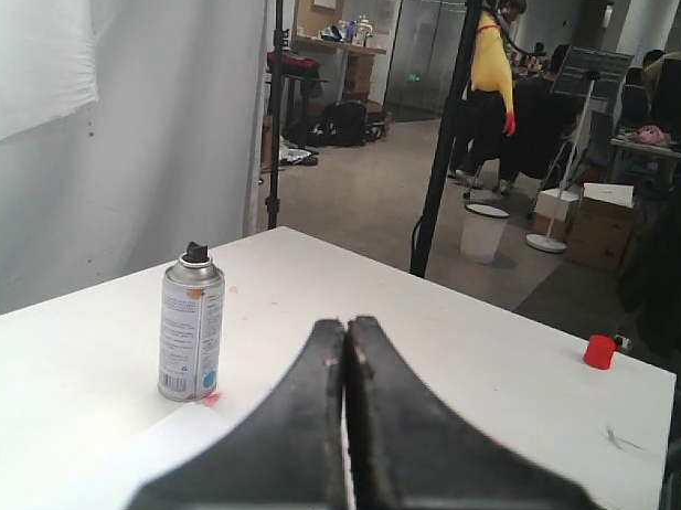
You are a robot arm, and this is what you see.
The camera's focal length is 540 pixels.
Q1. I need to know which is nearer the camera, the spot at (197, 289) or the spot at (210, 84).
A1. the spot at (197, 289)

Q2. I need to know which is nearer the camera, the spot at (493, 193) or the spot at (610, 188).
A2. the spot at (610, 188)

Q3. I need to know which is nearer the camera, the spot at (300, 171) or the spot at (433, 445).
A3. the spot at (433, 445)

Q4. what depth is the spot at (327, 202) at
Report lengths in meters.
A4. 4.1 m

